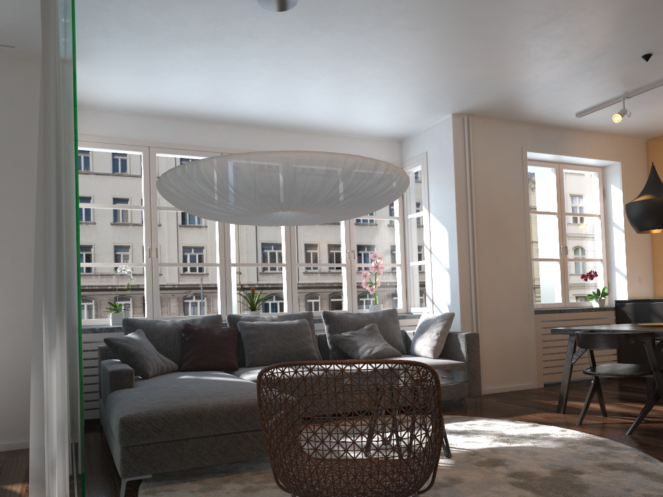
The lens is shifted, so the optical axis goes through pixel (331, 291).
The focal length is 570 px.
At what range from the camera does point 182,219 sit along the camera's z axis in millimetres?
58447

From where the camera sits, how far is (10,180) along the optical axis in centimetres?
402

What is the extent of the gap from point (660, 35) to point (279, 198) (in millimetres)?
3204

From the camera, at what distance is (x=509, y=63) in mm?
4528

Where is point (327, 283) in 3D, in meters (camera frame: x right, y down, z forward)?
(-0.34, -0.82, 55.43)

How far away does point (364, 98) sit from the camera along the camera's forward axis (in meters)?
5.16

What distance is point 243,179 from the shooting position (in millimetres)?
2767

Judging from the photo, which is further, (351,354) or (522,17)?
(351,354)

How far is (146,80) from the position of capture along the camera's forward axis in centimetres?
461

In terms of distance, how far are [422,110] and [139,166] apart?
5770cm

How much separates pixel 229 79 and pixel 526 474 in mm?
3651

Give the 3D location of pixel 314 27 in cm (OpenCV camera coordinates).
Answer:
(-12, -177, 384)

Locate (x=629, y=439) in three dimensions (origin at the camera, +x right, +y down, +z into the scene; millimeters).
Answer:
(1896, 943, 3640)

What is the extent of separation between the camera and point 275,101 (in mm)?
5177

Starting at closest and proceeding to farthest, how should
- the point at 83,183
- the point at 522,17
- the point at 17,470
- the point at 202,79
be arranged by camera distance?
the point at 17,470, the point at 522,17, the point at 202,79, the point at 83,183

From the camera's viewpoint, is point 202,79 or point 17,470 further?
point 202,79

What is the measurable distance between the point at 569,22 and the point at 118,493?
4.05 metres

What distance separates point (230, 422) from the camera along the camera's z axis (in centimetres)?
302

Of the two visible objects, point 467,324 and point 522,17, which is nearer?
point 522,17

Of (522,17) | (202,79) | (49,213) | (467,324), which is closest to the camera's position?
(49,213)

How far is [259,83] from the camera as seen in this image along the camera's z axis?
4.76 m

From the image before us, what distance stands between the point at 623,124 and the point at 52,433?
6241 millimetres

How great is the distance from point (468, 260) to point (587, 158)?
2061 mm
